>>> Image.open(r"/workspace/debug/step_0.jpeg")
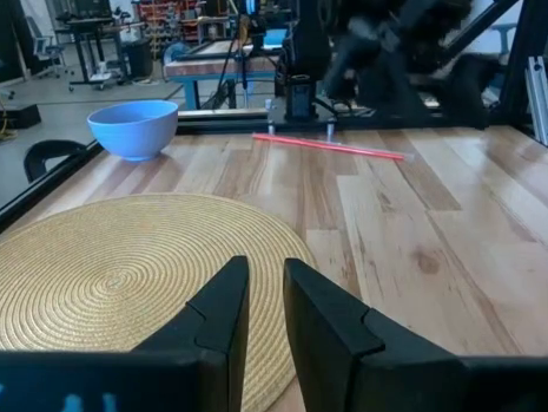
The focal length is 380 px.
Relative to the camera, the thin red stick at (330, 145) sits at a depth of 68 cm.
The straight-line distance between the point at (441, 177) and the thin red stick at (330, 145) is 19 cm.
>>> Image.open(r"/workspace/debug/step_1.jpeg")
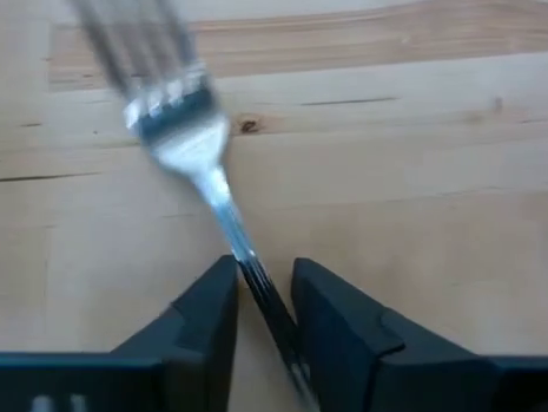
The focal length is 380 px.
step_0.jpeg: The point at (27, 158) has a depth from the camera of 61 cm.
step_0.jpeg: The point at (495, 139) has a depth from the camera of 69 cm.
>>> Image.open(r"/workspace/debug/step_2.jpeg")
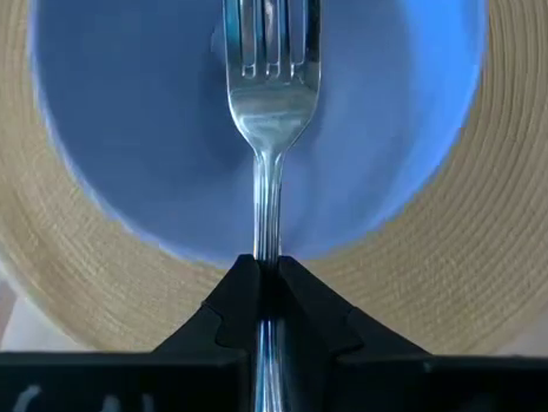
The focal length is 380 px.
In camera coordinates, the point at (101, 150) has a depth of 15 cm.
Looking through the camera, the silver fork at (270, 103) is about 11 cm away.
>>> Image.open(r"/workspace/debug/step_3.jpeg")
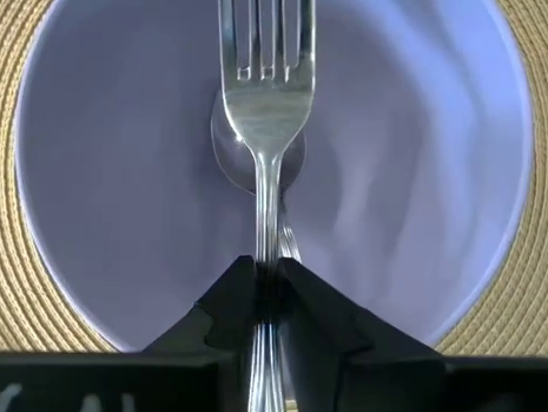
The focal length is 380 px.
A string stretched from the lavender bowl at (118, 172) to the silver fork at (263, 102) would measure 7 cm.
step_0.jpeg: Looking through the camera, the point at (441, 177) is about 56 cm away.
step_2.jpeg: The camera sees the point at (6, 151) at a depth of 21 cm.
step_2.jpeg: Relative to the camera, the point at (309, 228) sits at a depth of 15 cm.
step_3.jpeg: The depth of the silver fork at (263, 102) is 11 cm.
